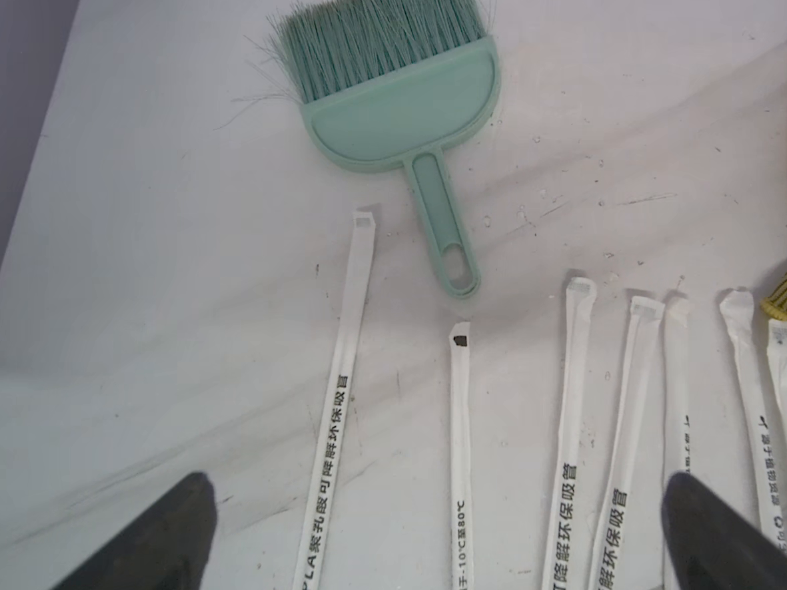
(1) The green brush seen at (390, 60) — depth, in centimeters?
Solution: Maybe 26.9 cm.
(2) I'm aiming for the green brush seen at (390, 60): left or right from here?
Solution: Left.
